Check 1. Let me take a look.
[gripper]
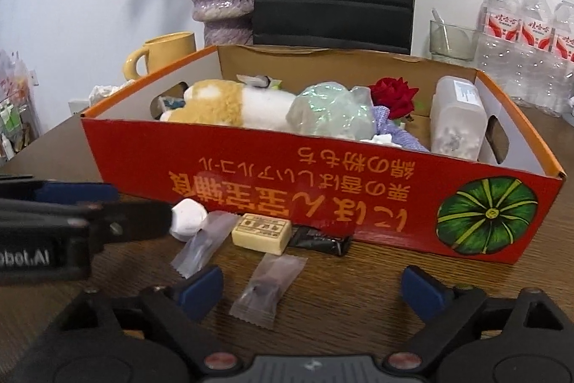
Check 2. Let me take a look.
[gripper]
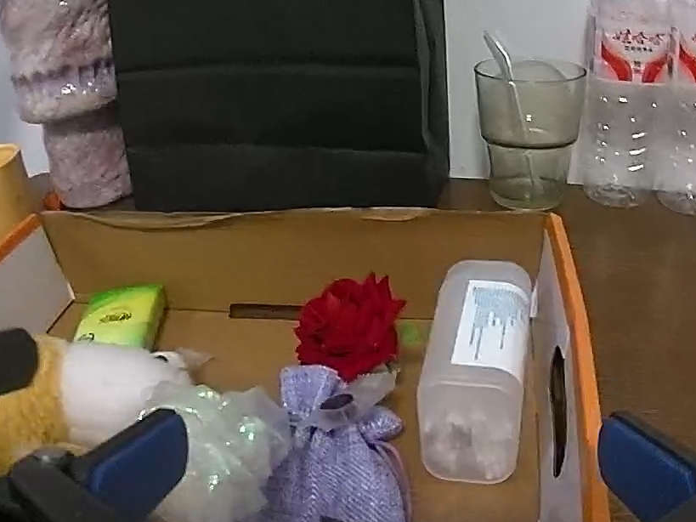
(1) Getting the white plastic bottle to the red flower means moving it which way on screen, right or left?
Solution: left
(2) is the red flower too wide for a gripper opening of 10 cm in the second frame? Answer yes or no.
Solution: no
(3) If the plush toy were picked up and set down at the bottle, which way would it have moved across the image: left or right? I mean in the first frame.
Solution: right
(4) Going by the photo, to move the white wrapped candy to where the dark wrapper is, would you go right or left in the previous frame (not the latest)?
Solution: right
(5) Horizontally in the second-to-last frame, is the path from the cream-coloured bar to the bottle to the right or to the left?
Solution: right
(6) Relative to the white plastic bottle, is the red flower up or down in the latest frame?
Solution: down
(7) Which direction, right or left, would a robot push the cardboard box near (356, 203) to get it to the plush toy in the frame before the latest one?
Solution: left
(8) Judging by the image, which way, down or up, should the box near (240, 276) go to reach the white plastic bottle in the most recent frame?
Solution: up
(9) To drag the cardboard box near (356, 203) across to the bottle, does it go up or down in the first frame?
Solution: up
